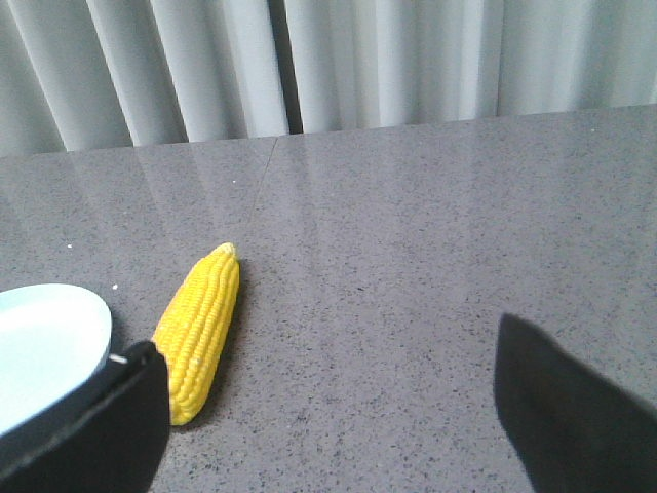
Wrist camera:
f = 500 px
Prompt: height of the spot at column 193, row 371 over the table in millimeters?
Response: 37

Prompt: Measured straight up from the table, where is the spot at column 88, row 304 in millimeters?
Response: 19

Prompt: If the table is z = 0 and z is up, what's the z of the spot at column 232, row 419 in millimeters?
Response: 0

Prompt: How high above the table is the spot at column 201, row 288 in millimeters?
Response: 45

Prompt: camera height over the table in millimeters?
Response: 284

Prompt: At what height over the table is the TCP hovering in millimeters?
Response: 193

